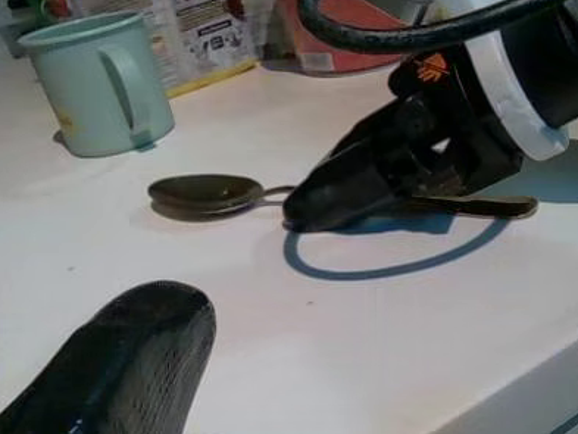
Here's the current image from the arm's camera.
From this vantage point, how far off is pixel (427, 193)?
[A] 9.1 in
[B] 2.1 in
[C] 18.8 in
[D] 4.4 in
A
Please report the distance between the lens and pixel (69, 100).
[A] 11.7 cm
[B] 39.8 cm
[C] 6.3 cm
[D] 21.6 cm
B
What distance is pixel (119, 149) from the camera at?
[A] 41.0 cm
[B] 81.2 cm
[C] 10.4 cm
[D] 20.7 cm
A
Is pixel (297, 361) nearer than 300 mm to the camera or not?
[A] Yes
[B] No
A
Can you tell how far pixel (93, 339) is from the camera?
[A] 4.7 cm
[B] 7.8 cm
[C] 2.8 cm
B
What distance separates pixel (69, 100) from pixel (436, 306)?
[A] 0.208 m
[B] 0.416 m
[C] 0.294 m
C
